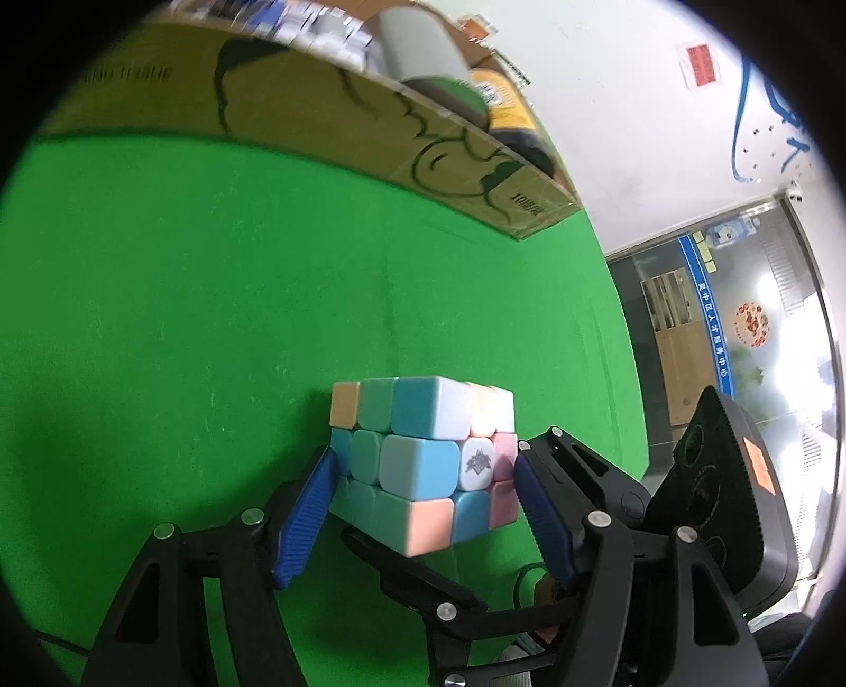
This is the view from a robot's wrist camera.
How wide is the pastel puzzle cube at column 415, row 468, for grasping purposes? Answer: Just about 2.3 centimeters.
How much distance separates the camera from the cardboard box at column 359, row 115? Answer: Looks like 13.6 centimeters.
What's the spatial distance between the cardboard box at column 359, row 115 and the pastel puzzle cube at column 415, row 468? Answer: It comes to 17.4 centimeters.
